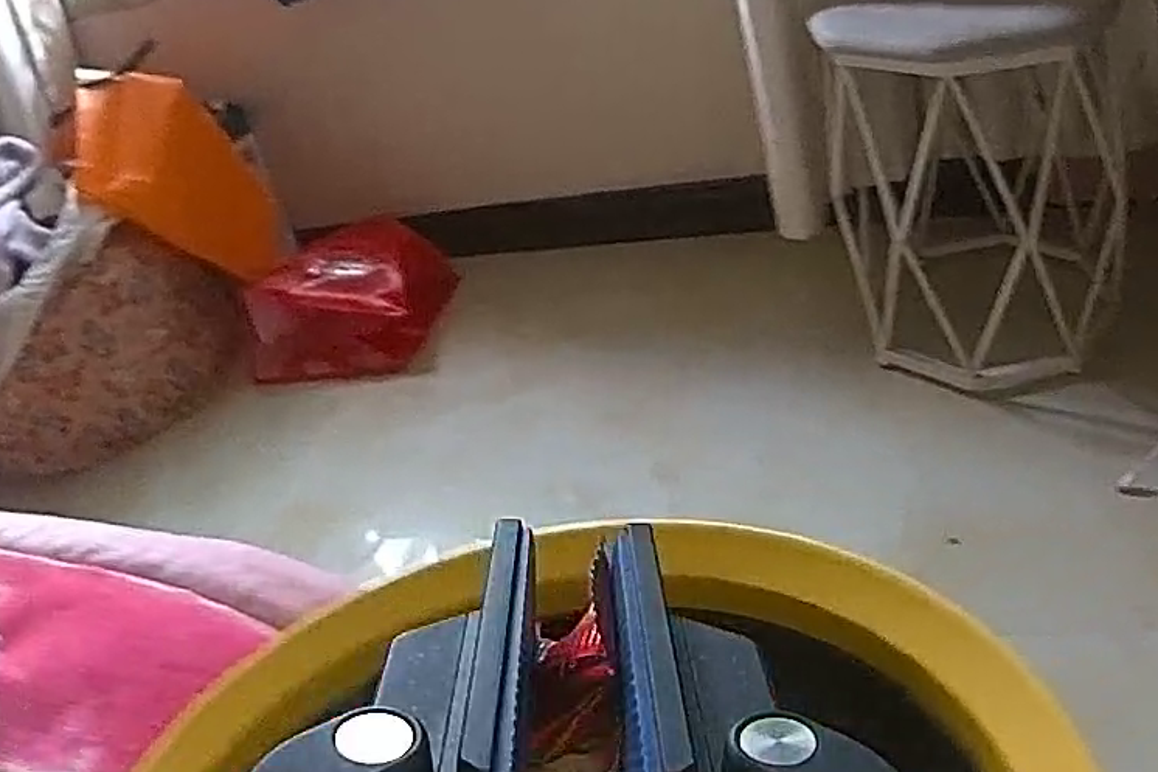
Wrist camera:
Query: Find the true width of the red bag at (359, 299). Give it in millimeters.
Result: 350 millimeters
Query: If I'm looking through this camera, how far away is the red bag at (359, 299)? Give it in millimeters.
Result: 1476 millimeters
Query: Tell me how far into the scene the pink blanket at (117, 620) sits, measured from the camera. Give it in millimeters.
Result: 344 millimeters
